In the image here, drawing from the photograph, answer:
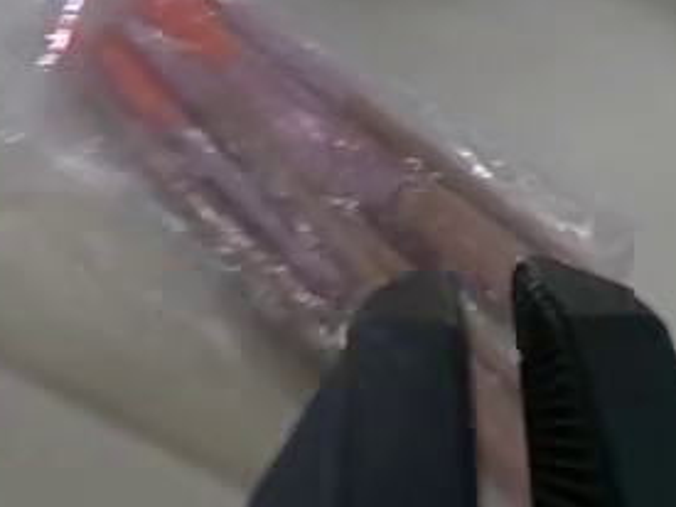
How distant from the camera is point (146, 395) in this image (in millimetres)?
151

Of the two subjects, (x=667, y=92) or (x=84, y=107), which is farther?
(x=667, y=92)

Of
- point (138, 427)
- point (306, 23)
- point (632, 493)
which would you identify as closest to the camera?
point (632, 493)

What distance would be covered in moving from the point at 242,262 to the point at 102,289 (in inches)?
0.92

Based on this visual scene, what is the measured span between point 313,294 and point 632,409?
0.10 meters

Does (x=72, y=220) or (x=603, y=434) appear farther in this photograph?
(x=72, y=220)

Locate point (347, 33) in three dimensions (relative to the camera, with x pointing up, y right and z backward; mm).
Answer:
(47, 2, -202)

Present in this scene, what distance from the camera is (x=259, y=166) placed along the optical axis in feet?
0.58

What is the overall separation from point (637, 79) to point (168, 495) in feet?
0.47

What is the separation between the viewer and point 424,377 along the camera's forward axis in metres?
0.07

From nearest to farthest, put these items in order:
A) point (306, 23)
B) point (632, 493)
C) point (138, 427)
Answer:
point (632, 493) → point (138, 427) → point (306, 23)

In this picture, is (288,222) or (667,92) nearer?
(288,222)

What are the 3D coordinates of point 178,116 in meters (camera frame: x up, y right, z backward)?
(0.025, -0.029, -0.179)

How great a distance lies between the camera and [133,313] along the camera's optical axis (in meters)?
0.16

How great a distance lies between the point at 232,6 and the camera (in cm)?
19.6

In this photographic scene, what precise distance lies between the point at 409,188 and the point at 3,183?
7.1 centimetres

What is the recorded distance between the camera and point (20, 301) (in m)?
0.15

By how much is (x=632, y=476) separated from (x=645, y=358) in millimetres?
13

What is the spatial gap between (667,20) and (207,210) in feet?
0.45

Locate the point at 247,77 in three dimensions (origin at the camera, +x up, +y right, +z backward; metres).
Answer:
(0.034, -0.017, -0.188)

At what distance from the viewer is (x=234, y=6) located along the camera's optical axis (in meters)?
0.20

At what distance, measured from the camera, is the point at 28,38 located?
17.9cm

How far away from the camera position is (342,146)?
0.18 metres
